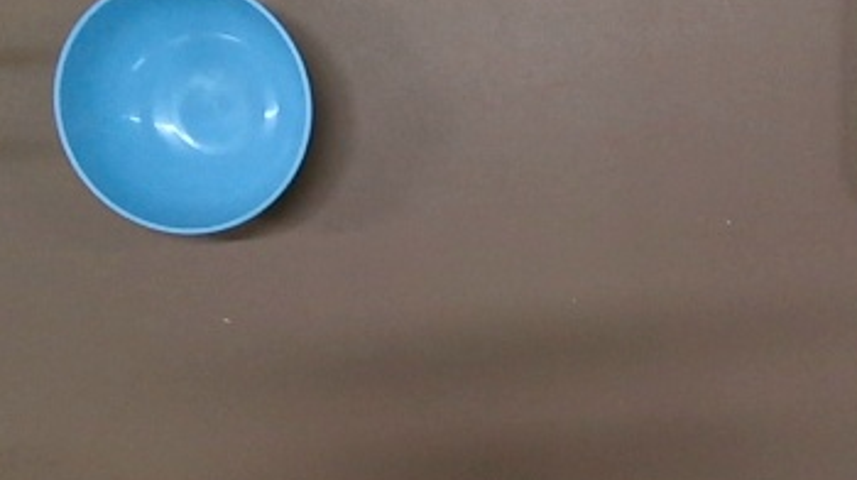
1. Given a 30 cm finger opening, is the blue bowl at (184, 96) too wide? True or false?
false
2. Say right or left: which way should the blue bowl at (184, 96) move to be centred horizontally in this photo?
right
